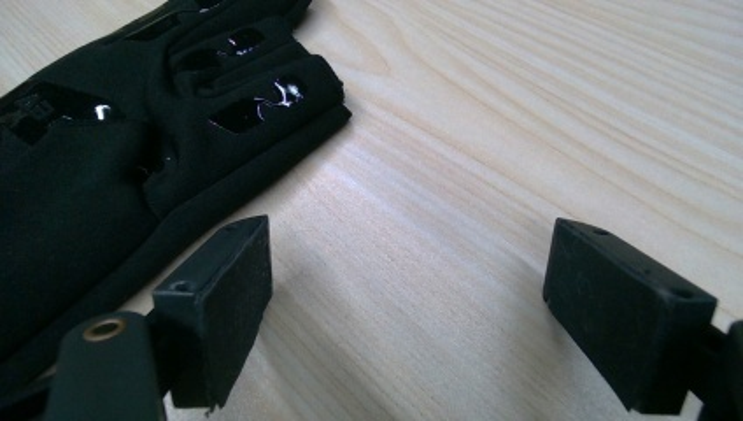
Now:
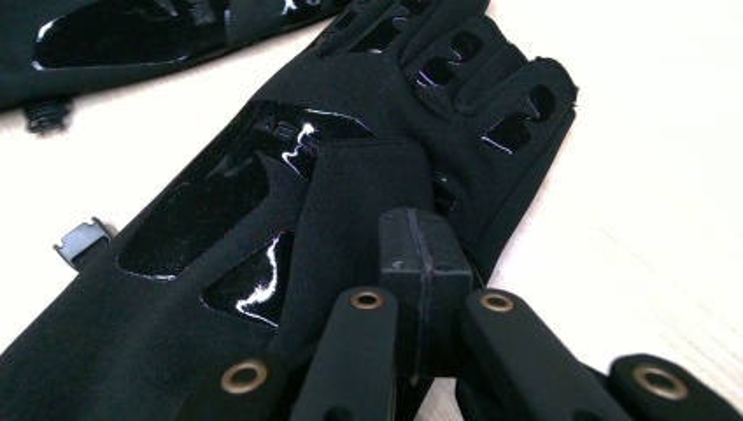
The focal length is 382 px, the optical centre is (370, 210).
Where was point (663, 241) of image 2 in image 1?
[452, 119]
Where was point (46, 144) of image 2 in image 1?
out of view
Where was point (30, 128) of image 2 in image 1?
out of view
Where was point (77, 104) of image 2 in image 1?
out of view
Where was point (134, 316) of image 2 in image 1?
out of view
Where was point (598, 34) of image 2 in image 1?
out of view
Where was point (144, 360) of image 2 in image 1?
out of view
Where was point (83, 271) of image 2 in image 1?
out of view
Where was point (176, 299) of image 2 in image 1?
out of view
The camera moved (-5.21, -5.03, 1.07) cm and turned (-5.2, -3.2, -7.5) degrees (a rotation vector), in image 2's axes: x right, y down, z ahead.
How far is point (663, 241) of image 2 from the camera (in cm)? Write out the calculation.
Match in image 1: (452, 119)
Lens distortion: small
Corrected for the turn = (452, 119) rotated by (5.2, 3.2, 7.5) degrees = (491, 93)
Shift in x = 491 - 663 = -172 px
Pixels from centre = 491 - 370 = 121 px
Depth = (focal length * move right - pixels from centre * move ahead) / shift = (382 * (-5.21) - 121 * 1.07) / (-172) = (-1990.22 - 129.47) / (-172) = -2119.69 / (-172) = 12.3 cm
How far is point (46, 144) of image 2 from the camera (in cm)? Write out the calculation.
Match in image 1: out of view, so can't triangulate
Depth ~ 13.6 cm
